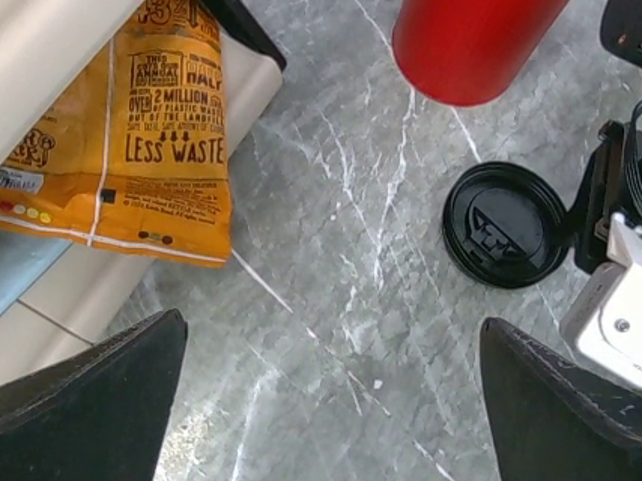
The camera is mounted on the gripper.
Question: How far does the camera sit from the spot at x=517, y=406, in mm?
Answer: 113 mm

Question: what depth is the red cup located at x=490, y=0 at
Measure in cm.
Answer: 35.6 cm

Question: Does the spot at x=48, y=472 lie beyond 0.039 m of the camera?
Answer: yes

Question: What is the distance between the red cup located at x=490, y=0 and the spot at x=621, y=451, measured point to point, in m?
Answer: 0.342 m

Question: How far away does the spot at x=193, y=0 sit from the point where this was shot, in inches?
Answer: 15.9 in

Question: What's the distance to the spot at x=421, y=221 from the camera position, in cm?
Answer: 43.2 cm

